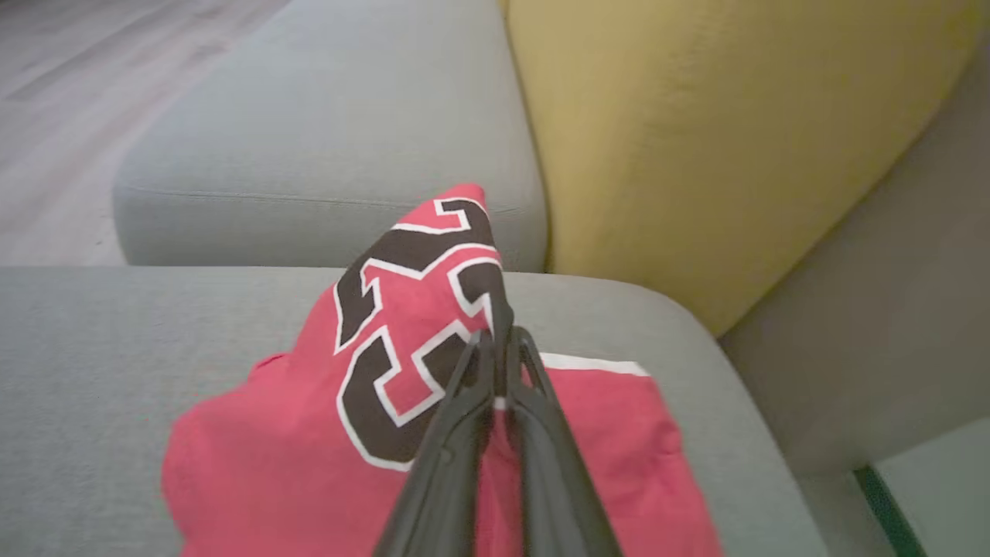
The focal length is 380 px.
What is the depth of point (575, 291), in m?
0.380
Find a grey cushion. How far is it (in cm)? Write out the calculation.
Location: (356, 113)
Opposite edges: (151, 129), (529, 136)
Size in pixels = sqrt((529 - 151)**2 + (136 - 129)**2) = 378 px
Real size ~ 52.3 cm
Depth = focal length * real size / size in pixels = 380 * 52.3 / 378 = 52.6 cm
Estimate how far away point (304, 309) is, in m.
0.306
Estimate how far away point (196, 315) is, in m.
0.289
